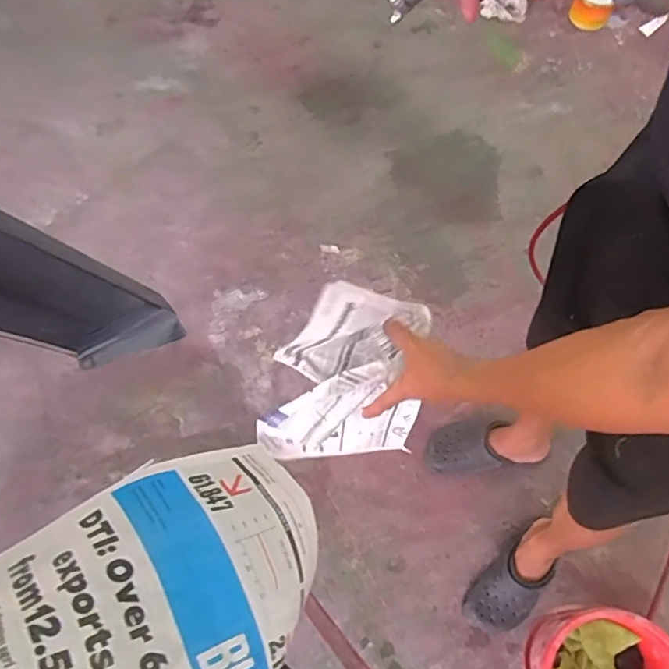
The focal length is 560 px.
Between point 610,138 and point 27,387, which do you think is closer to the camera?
point 27,387

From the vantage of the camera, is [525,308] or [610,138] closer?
[525,308]

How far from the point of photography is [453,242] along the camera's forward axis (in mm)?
1465

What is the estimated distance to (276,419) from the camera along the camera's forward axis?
2.759ft

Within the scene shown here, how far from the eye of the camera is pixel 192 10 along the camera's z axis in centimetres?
186.6

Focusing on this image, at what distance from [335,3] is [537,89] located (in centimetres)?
70.1

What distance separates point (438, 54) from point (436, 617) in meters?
1.58

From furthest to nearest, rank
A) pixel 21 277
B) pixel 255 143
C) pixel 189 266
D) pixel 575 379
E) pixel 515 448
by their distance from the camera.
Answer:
pixel 255 143 > pixel 189 266 > pixel 515 448 > pixel 21 277 > pixel 575 379

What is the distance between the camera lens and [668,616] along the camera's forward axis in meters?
1.06

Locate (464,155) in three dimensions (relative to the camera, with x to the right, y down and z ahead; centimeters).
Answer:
(36.7, -49.7, 160.6)

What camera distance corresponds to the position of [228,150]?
1.62 m

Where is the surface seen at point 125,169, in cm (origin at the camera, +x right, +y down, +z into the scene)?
(-58.2, -45.5, 162.8)

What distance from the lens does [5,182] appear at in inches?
63.27

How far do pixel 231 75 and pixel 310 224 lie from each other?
581mm

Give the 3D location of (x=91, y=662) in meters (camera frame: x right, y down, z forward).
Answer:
(-0.104, 0.140, 0.232)

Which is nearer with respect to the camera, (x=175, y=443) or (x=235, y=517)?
(x=235, y=517)

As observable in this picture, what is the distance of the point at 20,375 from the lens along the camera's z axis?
54.12 inches

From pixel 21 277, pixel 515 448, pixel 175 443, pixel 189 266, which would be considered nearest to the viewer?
pixel 21 277

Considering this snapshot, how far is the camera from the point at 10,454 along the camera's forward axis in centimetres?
129.3

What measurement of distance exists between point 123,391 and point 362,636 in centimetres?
76.7

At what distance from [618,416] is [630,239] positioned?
237 millimetres

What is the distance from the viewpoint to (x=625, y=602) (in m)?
1.11

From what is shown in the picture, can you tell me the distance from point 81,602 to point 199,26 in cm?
193.4
